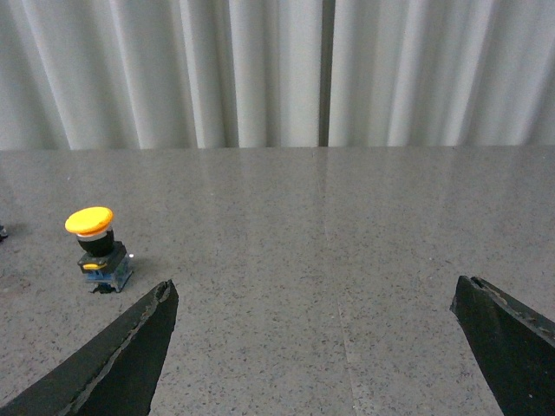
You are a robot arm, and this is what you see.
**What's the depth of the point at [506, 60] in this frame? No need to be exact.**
63 centimeters.

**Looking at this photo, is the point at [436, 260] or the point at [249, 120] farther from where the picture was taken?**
The point at [249, 120].

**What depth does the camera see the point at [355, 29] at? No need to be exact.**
59 centimeters.

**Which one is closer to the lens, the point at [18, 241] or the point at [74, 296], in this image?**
The point at [74, 296].

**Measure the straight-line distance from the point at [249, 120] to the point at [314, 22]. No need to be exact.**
21 centimeters.

